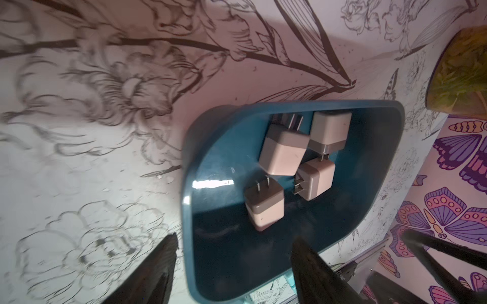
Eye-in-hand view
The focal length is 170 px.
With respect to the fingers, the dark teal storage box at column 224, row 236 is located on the left.
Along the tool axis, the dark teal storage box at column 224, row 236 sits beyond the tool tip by 7.4 cm.
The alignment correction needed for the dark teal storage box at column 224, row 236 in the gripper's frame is 1.3 cm left and 8.8 cm down.
